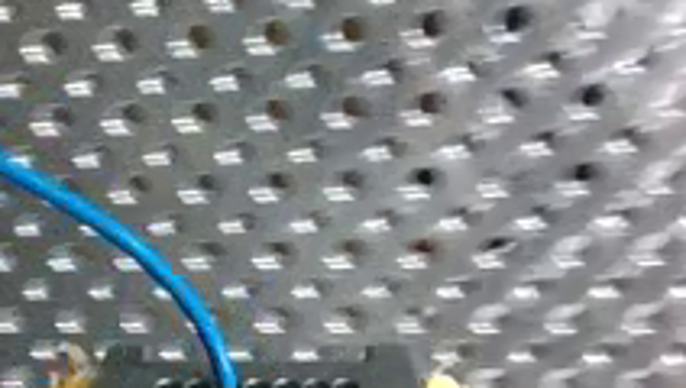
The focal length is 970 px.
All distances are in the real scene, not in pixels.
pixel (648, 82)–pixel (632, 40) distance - 1.1 cm.
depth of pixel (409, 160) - 26.2 cm.
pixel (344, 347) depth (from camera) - 28.0 cm.
